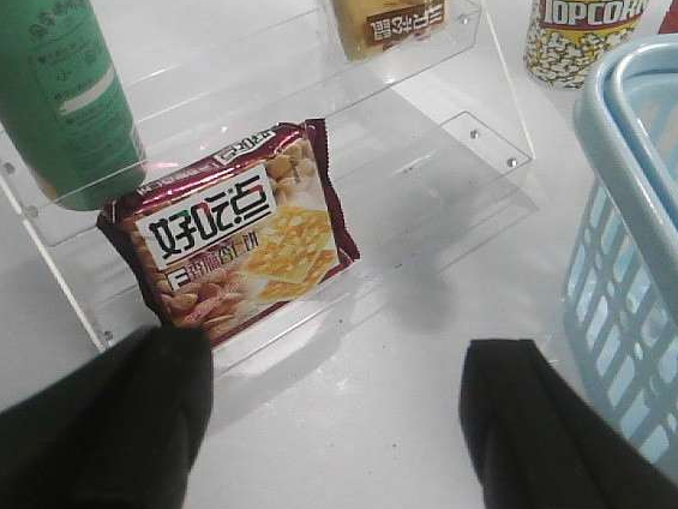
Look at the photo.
(1) Does the camera see the popcorn cup @ x=587, y=25 at a greater distance than the red cracker packet @ x=234, y=241?
Solution: Yes
(2) Checking: how far is the popcorn cup @ x=587, y=25 from the red cracker packet @ x=234, y=241, in cm?
Solution: 37.6cm
(3) Is the green bottle @ x=51, y=84 at less than 60cm from the camera?
Solution: Yes
(4) What distance is there between the bread @ x=387, y=10 and the green bottle @ x=51, y=84, in cm?
Solution: 22.2cm
(5) Kindly provide the distance between pixel x=177, y=65 and pixel x=481, y=286. Give it in cm.
Solution: 39.9cm
(6) Tell me the distance from the camera to the bread @ x=387, y=10. Give it in cm.
Solution: 39.8cm
(7) How far off is pixel x=85, y=408 from whoever took this picture, in cm?
Solution: 8.4cm
(8) What is the distance between the camera and pixel x=177, y=65, in cm?
Solution: 62.0cm
